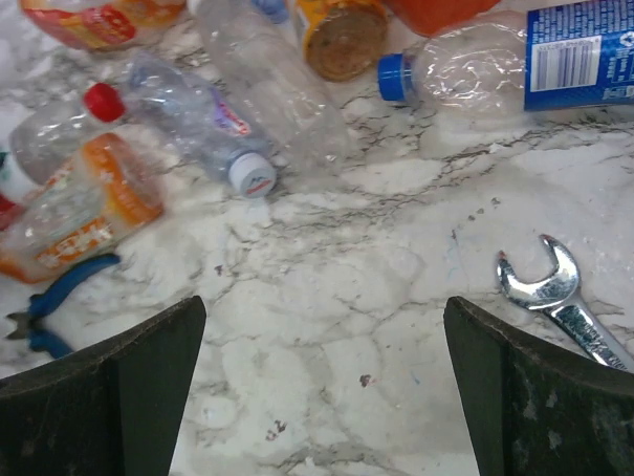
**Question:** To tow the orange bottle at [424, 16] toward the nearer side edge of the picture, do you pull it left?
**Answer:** No.

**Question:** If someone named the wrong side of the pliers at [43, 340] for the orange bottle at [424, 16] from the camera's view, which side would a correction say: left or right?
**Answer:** Right.

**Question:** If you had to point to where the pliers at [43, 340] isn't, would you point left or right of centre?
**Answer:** Right.

